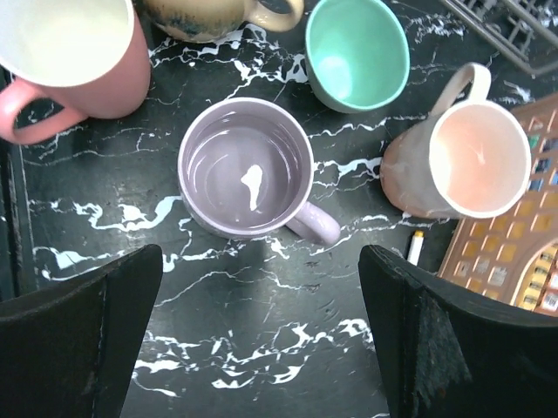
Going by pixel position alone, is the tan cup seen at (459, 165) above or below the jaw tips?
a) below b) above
b)

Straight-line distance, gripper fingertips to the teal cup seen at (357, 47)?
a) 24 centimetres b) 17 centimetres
a)

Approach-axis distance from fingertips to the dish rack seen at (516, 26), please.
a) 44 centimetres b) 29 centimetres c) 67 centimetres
b)

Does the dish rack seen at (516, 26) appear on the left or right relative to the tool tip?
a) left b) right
b)

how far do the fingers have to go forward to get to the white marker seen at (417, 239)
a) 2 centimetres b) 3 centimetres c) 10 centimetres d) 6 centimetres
c)

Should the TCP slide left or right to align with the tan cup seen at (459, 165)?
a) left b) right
b)

